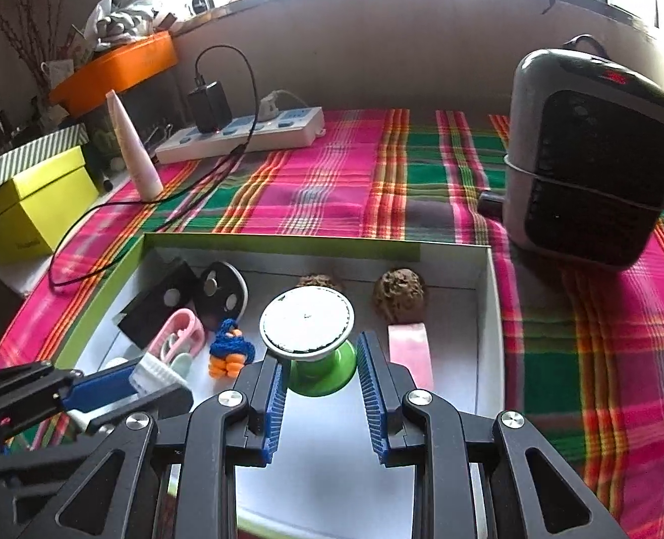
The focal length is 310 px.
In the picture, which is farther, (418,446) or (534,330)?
(534,330)

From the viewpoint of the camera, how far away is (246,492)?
11.3cm

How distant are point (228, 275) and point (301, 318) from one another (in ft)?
0.277

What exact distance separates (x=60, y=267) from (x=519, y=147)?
45.6cm

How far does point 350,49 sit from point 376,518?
0.536 meters

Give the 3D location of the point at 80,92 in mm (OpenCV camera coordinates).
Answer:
(-427, -300, 331)

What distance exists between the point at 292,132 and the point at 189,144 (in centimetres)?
15.9

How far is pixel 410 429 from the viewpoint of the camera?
0.238 feet

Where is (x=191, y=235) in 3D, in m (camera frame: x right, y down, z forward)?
(-0.094, -0.022, 0.193)

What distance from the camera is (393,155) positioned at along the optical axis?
0.296 meters

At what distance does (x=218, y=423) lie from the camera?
67mm

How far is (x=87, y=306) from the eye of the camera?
0.219 meters

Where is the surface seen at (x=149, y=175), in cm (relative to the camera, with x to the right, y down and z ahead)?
(-21.7, -11.1, 31.1)

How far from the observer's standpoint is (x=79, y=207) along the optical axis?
35.5 cm

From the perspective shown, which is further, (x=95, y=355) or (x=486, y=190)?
(x=486, y=190)

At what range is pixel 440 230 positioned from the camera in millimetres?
207

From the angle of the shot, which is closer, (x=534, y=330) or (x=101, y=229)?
(x=534, y=330)

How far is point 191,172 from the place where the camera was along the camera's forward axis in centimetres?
35.9

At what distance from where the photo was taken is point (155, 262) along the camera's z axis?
8.71 inches

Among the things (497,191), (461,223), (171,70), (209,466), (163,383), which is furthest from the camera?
(171,70)

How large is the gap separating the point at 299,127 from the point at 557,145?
0.273 meters

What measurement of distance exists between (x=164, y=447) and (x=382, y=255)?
0.444 feet

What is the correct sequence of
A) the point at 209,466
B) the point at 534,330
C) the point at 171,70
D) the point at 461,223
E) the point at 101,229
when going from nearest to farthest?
the point at 209,466
the point at 534,330
the point at 461,223
the point at 101,229
the point at 171,70
